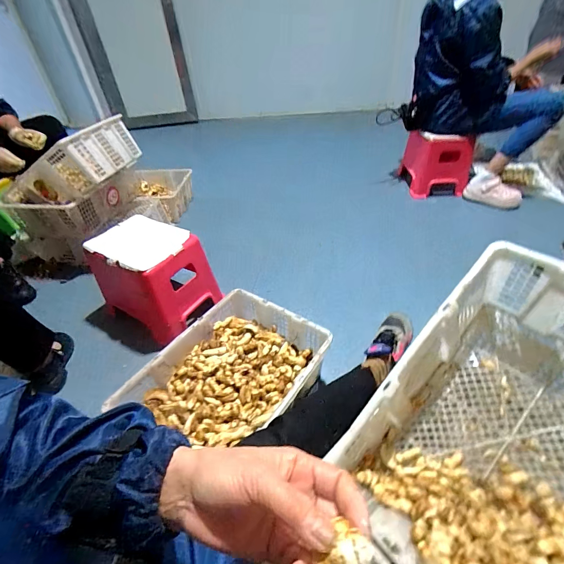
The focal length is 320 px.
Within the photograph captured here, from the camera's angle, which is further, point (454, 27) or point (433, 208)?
point (433, 208)

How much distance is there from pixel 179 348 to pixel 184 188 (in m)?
1.034

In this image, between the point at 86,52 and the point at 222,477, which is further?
the point at 86,52

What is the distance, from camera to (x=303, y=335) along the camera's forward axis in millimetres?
922

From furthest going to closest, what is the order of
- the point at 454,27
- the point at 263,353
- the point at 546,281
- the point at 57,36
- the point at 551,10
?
the point at 57,36 → the point at 551,10 → the point at 454,27 → the point at 263,353 → the point at 546,281

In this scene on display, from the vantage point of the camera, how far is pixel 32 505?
234mm

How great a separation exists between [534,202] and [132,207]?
1791 mm

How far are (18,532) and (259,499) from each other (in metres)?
0.178

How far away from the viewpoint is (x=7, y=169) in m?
1.160

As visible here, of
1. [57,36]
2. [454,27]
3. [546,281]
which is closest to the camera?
[546,281]

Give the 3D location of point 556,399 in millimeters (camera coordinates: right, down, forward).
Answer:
(456, 195, 529)

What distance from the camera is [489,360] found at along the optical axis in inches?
23.06

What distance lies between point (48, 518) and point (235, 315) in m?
0.745

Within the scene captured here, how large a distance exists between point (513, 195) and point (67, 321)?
1.905 m

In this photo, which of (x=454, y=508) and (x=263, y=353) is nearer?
(x=454, y=508)

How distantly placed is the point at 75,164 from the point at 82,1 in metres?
1.582

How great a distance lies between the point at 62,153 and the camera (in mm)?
1001

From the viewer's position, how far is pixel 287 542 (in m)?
0.216

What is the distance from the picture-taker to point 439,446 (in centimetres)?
54.9

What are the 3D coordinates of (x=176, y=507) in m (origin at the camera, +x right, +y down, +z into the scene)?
(-0.074, 0.157, 0.222)

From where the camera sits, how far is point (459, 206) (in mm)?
1586

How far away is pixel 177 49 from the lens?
84.18 inches

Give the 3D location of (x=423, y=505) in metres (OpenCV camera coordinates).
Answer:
(0.206, 0.327, 0.465)
